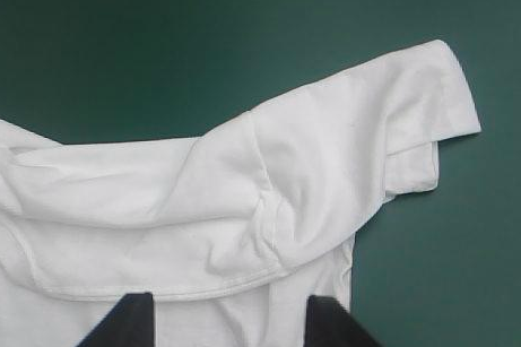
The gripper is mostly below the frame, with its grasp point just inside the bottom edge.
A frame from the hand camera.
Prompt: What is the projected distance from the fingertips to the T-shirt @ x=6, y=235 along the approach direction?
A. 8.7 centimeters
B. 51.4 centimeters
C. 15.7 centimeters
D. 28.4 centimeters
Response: D

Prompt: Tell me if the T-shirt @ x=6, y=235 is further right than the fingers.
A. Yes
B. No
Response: B

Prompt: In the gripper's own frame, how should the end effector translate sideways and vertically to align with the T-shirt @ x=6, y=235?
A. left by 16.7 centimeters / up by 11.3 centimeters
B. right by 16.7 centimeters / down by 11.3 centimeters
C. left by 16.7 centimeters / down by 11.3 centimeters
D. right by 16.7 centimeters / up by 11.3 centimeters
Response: C

